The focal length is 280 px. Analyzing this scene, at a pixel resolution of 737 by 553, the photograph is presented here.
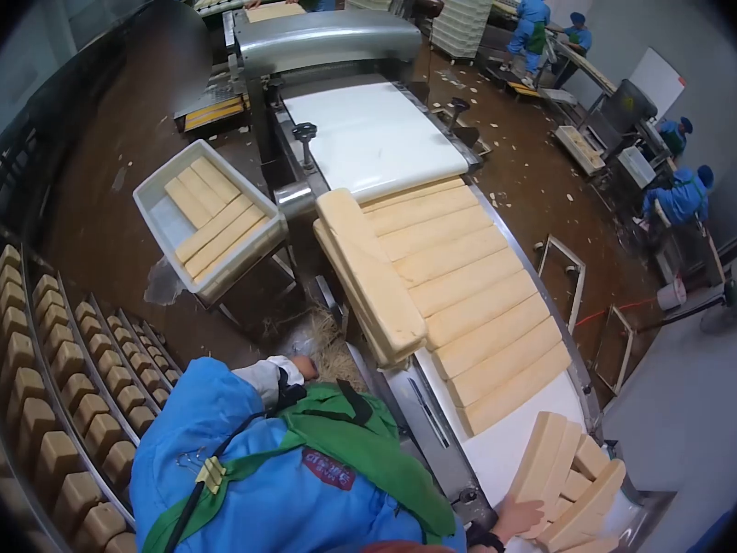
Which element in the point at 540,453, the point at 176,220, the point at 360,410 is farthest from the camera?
the point at 176,220

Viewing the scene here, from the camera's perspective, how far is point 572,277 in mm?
1795

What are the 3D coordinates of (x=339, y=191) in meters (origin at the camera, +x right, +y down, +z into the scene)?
(-0.062, -0.183, 0.591)

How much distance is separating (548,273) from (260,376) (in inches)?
79.51

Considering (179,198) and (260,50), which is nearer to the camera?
(260,50)

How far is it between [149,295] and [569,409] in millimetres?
2131

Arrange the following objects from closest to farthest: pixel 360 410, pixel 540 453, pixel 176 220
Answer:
1. pixel 360 410
2. pixel 540 453
3. pixel 176 220

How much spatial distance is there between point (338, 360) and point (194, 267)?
0.864m

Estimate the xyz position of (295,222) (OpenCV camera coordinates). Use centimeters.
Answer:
(-16.7, -12.2, 62.8)

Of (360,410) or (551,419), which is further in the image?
(551,419)

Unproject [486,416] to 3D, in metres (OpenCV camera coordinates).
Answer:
(0.276, 0.329, 0.564)

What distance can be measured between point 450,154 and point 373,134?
0.243 m

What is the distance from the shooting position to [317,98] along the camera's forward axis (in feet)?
2.823

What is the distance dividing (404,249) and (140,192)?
1099mm

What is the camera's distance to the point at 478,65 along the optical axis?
113.33 inches

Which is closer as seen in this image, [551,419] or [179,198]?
[551,419]

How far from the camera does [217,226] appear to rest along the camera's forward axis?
0.922 meters

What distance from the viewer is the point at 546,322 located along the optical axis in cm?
65.5

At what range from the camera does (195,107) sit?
188.5 cm

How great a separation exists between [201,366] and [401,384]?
17.18 inches

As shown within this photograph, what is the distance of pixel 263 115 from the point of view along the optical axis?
0.871 metres

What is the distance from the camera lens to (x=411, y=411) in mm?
588

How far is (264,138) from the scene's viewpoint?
0.944 metres
